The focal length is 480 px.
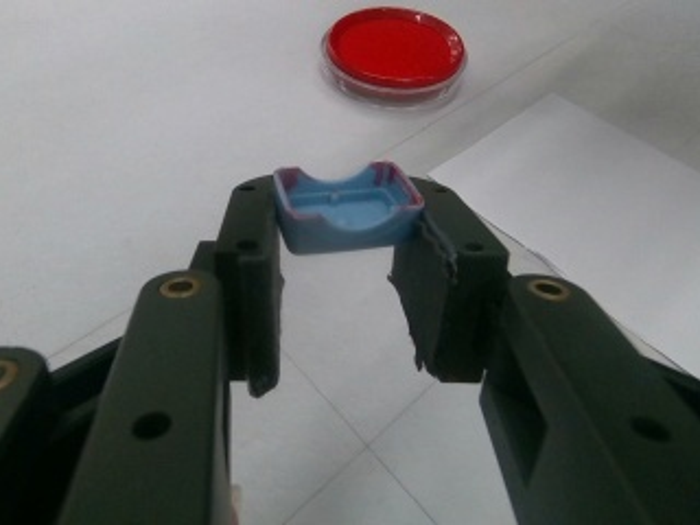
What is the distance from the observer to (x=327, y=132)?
238mm

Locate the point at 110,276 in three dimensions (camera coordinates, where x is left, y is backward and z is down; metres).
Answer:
(0.093, -0.177, 0.006)

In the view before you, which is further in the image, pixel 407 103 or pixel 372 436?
pixel 407 103

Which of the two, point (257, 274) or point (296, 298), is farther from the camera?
point (296, 298)

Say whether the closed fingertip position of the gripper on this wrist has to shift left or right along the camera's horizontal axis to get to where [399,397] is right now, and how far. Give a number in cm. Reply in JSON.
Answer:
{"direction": "right", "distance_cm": 2.2}

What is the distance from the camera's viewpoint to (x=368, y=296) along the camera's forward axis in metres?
0.18

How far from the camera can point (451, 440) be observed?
0.15m

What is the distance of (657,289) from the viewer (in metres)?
0.20

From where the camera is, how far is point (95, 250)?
0.18 metres

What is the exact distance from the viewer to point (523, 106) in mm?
264

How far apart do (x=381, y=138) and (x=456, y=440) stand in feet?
0.48

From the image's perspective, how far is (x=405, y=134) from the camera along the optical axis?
0.24 metres

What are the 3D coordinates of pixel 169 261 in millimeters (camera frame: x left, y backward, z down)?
(72, -184, 0)

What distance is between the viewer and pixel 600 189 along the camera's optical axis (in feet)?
0.76

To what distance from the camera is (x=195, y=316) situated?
0.210ft

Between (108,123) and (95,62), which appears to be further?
(95,62)

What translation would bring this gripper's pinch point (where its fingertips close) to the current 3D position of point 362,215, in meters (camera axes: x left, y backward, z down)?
(-0.007, 0.025, -0.004)

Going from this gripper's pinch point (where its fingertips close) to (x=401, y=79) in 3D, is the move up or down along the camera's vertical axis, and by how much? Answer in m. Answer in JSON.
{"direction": "up", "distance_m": 0.088}

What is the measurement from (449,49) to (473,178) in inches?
3.57

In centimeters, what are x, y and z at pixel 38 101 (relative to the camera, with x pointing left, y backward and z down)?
(16.2, -23.2, -8.4)

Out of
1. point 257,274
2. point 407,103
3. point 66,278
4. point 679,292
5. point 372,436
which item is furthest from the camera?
point 407,103

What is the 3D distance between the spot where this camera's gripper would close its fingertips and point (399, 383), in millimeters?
77

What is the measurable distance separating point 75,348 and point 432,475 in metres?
0.13

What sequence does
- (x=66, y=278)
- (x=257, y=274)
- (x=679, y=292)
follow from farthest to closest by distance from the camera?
(x=679, y=292) > (x=66, y=278) > (x=257, y=274)

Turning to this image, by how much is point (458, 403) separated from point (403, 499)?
0.121 feet

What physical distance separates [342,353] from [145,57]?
210 millimetres

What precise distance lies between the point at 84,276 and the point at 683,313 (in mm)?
232
